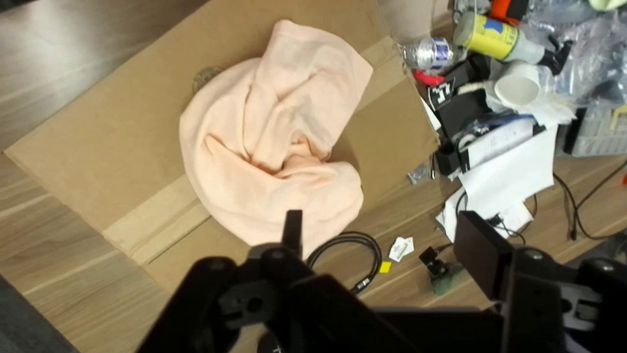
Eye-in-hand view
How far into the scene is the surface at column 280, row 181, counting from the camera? approx. 442 mm
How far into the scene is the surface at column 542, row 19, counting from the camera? approx. 741 mm
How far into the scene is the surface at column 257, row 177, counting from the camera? approx. 439 mm
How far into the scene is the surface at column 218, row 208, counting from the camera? approx. 459 mm
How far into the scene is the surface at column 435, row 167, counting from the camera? approx. 905 mm
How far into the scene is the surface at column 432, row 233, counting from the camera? approx. 989 mm
